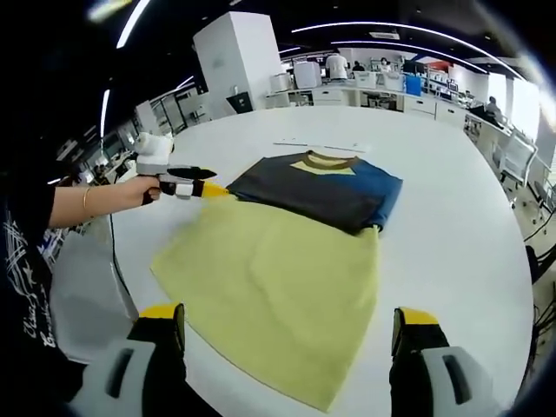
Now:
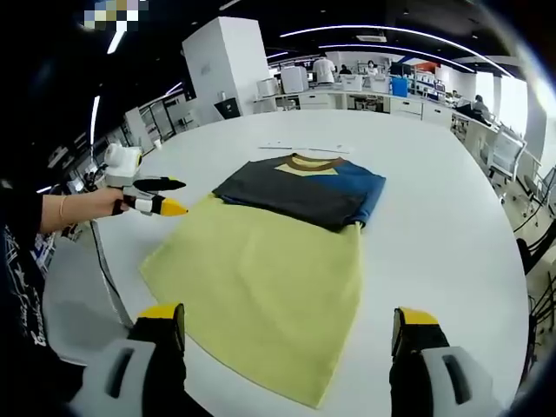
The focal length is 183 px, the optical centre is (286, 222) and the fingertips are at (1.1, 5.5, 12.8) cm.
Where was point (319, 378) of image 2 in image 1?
[330, 382]
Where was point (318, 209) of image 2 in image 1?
[335, 210]
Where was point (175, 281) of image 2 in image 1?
[187, 278]
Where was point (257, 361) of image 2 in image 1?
[269, 363]
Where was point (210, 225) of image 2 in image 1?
[224, 222]
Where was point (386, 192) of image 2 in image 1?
[403, 195]
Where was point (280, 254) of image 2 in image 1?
[296, 255]
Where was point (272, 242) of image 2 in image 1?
[288, 243]
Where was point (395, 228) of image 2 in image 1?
[412, 233]
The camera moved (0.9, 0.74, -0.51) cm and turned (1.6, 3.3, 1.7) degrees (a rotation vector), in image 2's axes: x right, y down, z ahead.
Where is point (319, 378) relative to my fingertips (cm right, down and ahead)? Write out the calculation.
Same point in image 1: (330, 382)
Lens distortion: too large to triangulate
Estimated depth ≈ 12.5 cm
Right of the camera ≈ 3.1 cm
Down from the camera ≈ 14.9 cm
Offset = (right, down, depth) − fingertips = (3.1, 14.9, 12.5) − (1.1, 5.5, 12.8) = (2.0, 9.4, -0.3) cm
If I closed now, would that point be between the fingertips? no
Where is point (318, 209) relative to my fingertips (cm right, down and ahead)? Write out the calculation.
Same point in image 1: (335, 210)
Lens distortion: small
With the camera's turn undone = (335, 210) rotated by (-1.6, -3.3, -1.7) degrees = (324, 214)
Shift in x = 324 − 318 = 6 px, too small to triangulate
Estimated depth ≈ 28.7 cm
Right of the camera = (x − centre x) × depth / focal length = (318 − 286) × 28.7 / 183 = 5.0 cm
Down from the camera = (y − centre y) × depth / focal length = (209 − 222) × 28.7 / 183 = -2.0 cm
Offset = (right, down, depth) − fingertips = (5.0, -2.0, 28.7) − (1.1, 5.5, 12.8) = (3.9, -7.5, 15.9) cm
If I closed now, would that point be between the fingertips? no
